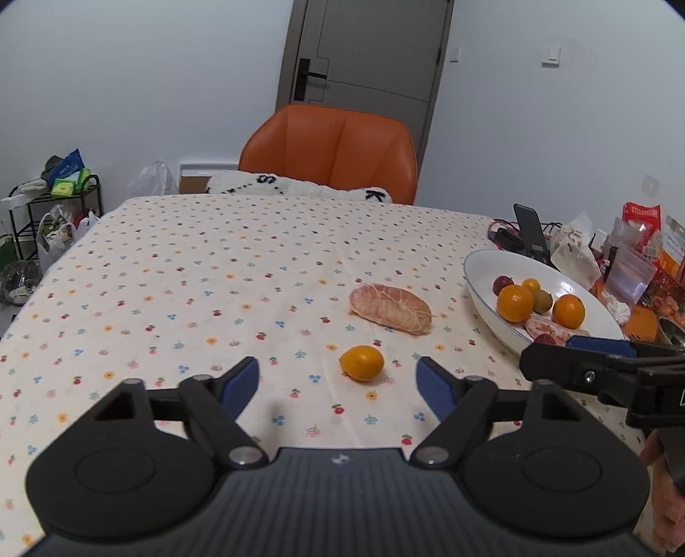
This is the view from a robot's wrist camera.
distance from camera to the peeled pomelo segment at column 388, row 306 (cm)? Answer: 26.2 cm.
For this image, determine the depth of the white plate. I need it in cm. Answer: 33.1 cm.
